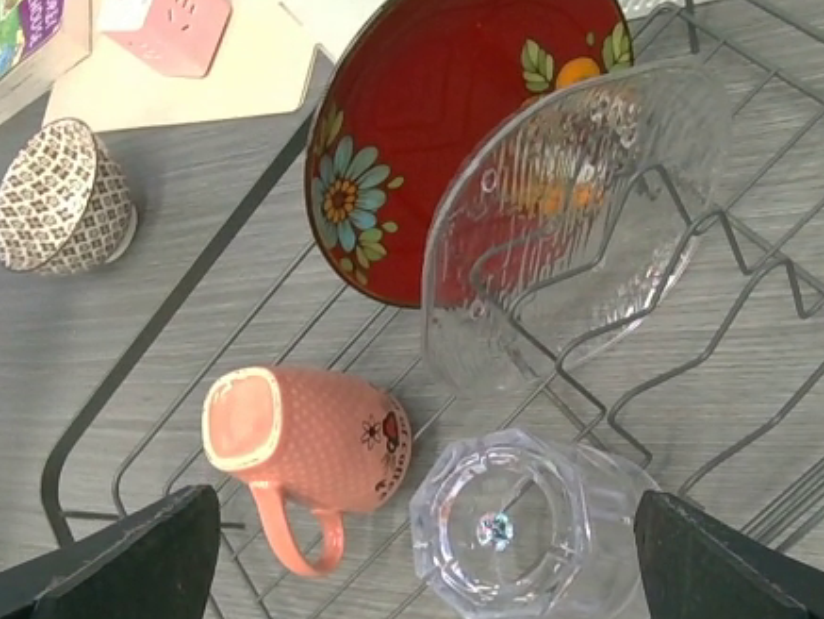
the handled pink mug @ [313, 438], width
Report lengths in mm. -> Looks like 96 mm.
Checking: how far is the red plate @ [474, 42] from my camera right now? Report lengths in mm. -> 287 mm, roughly.
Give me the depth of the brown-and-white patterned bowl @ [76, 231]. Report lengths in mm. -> 490 mm, roughly.
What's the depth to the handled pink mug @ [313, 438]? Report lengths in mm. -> Close to 312 mm.
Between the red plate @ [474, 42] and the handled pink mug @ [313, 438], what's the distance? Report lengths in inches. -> roughly 6.7 in
